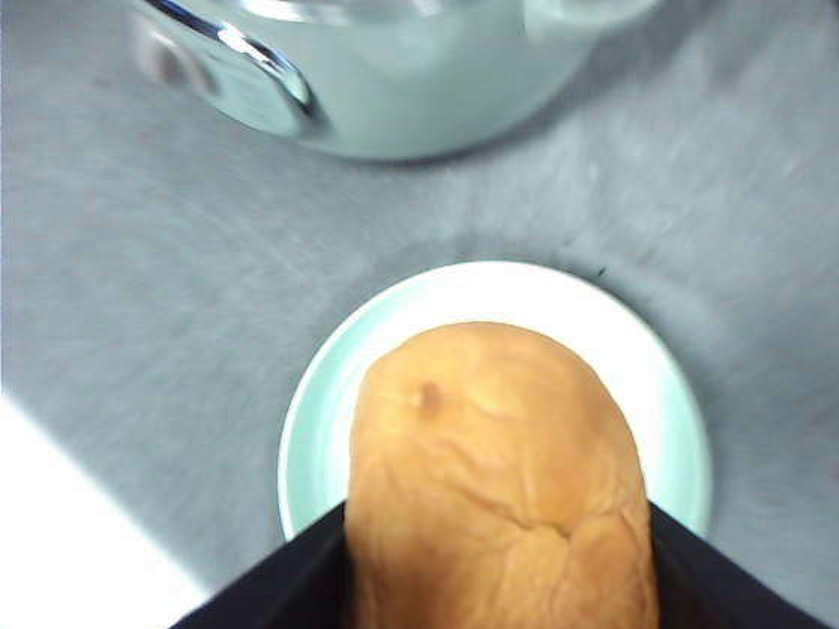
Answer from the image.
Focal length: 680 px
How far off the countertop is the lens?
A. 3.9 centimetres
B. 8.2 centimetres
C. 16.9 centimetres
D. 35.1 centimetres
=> D
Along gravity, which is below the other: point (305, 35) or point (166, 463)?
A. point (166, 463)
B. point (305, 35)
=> A
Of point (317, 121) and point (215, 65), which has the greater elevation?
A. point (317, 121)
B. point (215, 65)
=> B
